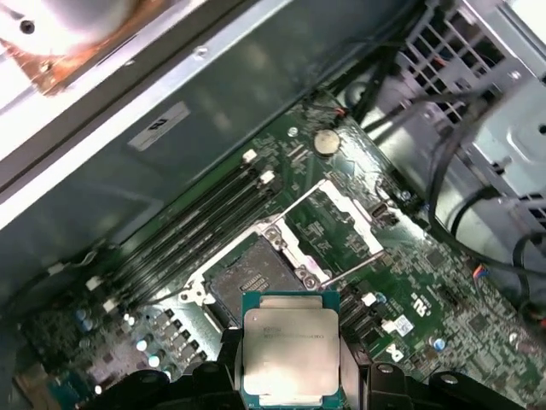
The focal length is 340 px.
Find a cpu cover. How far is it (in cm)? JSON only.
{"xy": [351, 214], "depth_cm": 26.3}
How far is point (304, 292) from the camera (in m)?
0.162
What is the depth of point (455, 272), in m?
0.260
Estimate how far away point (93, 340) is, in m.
0.257
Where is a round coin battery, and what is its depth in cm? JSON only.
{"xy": [323, 141], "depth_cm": 26.1}
